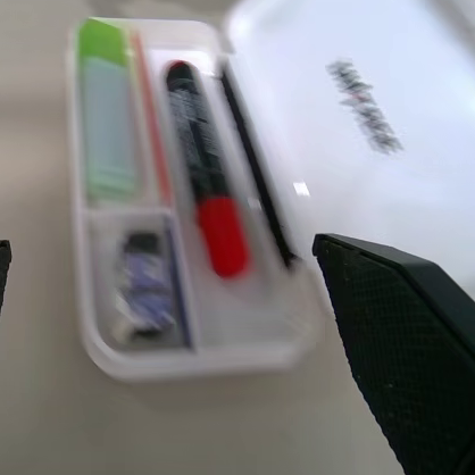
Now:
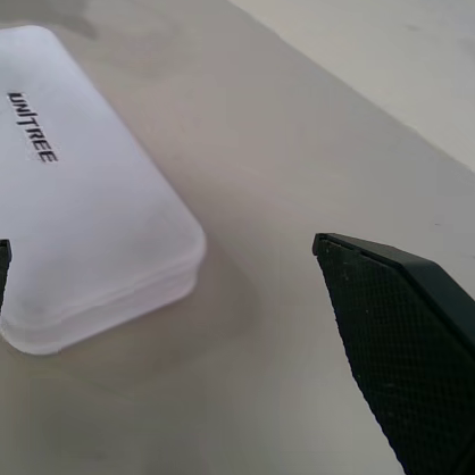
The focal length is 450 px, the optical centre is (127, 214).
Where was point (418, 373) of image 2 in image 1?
on the gripper
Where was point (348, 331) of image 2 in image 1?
on the gripper
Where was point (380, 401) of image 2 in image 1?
on the gripper
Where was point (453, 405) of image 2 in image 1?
on the gripper
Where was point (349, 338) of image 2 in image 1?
on the gripper
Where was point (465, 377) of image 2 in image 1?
on the gripper
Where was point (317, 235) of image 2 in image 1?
on the gripper
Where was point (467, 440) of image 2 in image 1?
on the gripper
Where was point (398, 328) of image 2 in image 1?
on the gripper
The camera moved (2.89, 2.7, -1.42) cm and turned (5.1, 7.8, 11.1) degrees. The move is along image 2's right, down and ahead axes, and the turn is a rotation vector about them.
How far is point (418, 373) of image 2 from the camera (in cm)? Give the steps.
Match in image 1: it moves with the camera, so can't triangulate
Depth ≈ 6.7 cm
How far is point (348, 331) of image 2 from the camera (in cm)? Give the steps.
Match in image 1: it moves with the camera, so can't triangulate
Depth ≈ 8.7 cm
